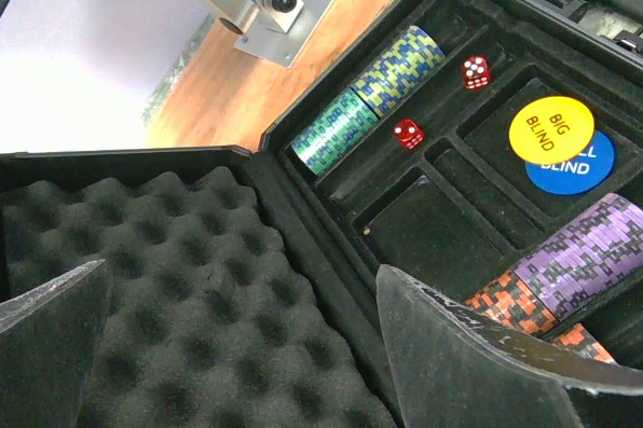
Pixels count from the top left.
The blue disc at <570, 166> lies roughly 25.7cm from the fingertips.
